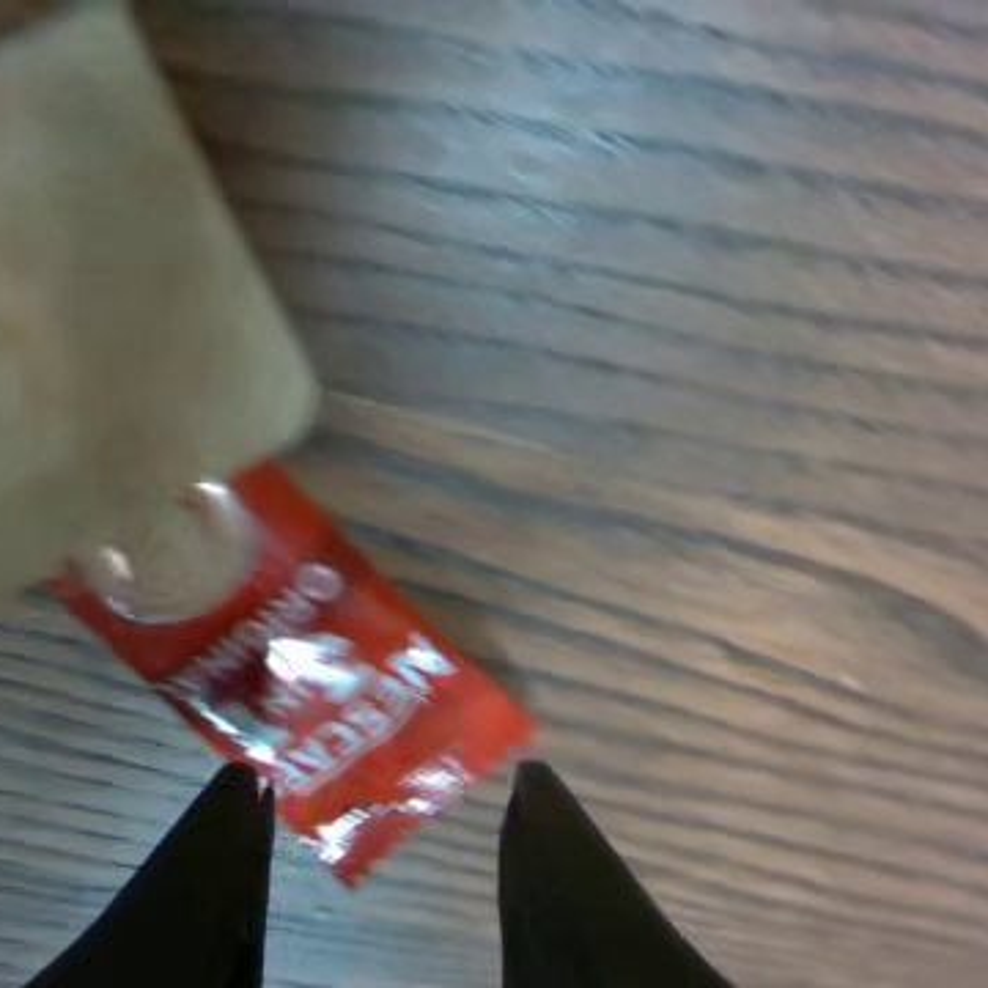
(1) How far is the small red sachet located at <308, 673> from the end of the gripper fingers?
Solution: About 0.019 meters from the small red sachet located at <308, 673>.
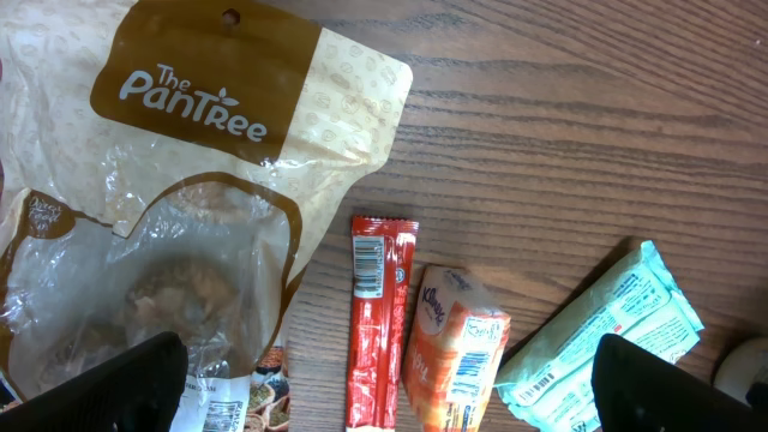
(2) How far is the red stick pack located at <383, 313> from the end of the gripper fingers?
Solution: About 0.111 meters from the red stick pack located at <383, 313>.
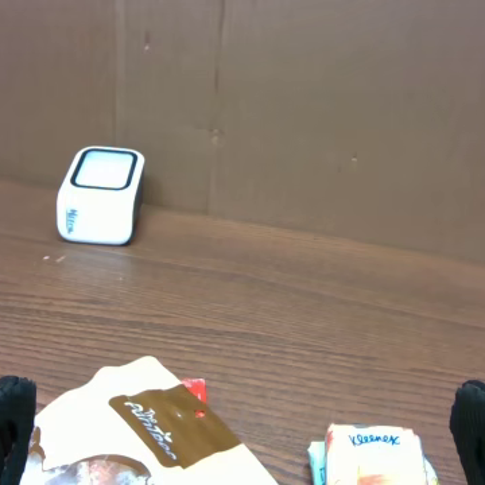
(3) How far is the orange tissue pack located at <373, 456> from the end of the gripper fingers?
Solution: About 0.174 meters from the orange tissue pack located at <373, 456>.
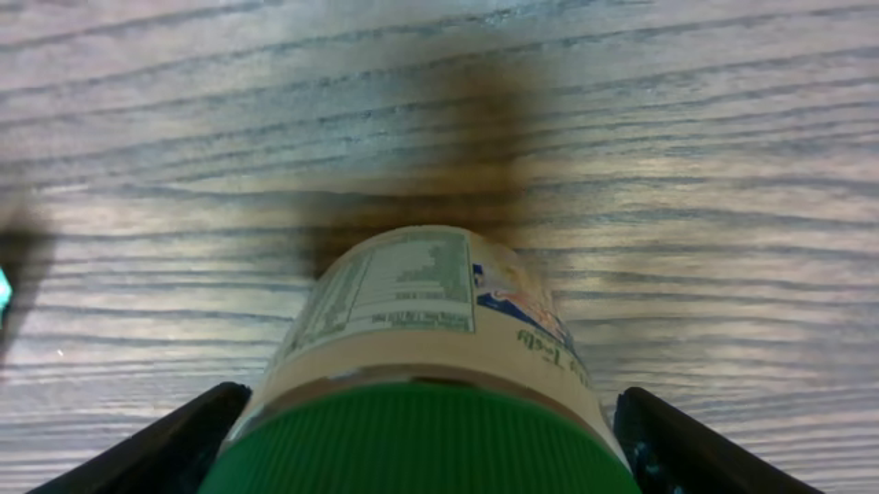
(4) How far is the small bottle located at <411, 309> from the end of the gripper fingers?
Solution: About 0.033 meters from the small bottle located at <411, 309>.
